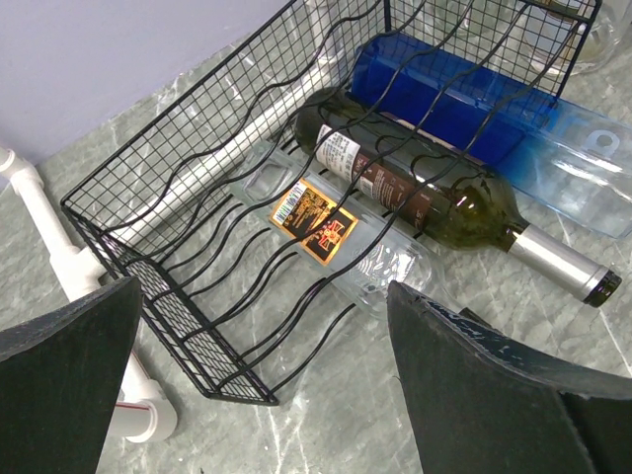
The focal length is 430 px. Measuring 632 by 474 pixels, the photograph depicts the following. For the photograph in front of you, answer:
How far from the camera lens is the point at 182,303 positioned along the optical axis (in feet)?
1.378

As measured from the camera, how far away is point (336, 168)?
39.8 centimetres

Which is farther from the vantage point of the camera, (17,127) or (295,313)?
(17,127)

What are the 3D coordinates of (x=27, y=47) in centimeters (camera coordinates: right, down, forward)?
(-32.0, -21.0, 44.4)

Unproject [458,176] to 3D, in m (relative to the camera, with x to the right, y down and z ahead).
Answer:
(0.111, -0.048, 0.345)

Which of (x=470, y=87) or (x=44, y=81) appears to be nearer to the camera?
(x=470, y=87)

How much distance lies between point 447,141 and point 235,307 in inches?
9.84

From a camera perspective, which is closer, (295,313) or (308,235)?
(308,235)

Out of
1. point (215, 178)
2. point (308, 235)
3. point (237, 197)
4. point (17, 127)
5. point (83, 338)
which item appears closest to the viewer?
point (83, 338)

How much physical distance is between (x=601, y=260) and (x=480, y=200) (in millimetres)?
128

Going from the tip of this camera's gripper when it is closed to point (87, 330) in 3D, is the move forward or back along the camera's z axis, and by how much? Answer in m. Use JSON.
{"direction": "back", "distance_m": 0.045}

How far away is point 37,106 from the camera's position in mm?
496

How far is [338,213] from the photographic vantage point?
342mm

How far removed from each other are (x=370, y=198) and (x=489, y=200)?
0.118 m

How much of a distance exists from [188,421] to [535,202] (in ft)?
1.228

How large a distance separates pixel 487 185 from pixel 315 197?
5.29 inches

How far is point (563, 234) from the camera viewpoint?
0.391 meters

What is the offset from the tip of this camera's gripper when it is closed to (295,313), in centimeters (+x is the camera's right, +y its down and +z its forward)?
(-0.1, 5.4, 25.3)

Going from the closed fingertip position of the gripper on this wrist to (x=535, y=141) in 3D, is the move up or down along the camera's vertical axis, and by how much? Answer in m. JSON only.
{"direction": "up", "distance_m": 0.093}

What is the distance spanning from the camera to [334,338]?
0.386 meters

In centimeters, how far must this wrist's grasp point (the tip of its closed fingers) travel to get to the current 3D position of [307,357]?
24.3

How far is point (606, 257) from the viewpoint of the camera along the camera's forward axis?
377mm

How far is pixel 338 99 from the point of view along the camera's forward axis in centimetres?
40.7

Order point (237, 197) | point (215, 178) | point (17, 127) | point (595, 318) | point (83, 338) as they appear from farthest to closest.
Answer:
point (17, 127), point (215, 178), point (237, 197), point (595, 318), point (83, 338)

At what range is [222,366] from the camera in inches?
15.18

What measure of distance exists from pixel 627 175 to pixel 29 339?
36.8 centimetres

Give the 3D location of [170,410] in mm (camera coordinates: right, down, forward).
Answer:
(-128, 153, 364)
